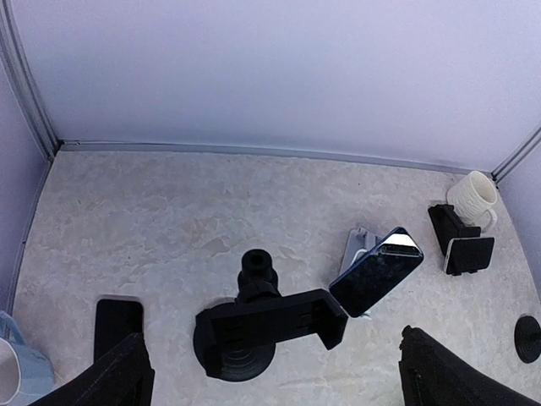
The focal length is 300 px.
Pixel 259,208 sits 507 millimetres from the camera.
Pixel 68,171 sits 469 millimetres from the camera.
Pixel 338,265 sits 477 millimetres from the camera.
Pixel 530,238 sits 619 millimetres from the camera.
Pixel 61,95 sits 427 millimetres from the camera.
